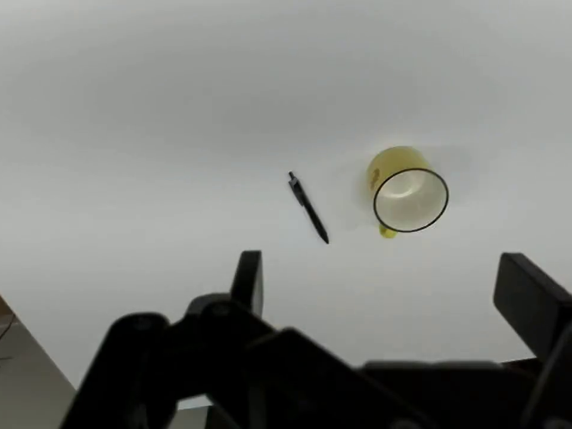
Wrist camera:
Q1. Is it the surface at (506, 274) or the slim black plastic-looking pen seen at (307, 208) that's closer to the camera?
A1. the surface at (506, 274)

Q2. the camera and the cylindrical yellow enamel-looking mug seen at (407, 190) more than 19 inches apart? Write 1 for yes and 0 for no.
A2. 1

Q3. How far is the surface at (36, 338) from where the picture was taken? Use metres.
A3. 0.824 metres

